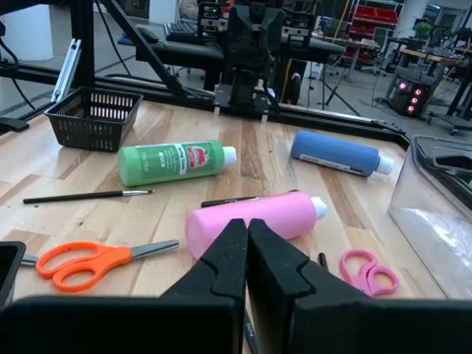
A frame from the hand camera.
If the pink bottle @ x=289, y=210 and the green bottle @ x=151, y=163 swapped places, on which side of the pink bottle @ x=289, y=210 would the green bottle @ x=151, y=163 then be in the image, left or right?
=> right
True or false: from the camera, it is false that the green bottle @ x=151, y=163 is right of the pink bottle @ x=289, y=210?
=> true
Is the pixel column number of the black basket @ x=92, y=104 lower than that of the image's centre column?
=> yes
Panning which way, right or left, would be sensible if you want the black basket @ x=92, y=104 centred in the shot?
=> left
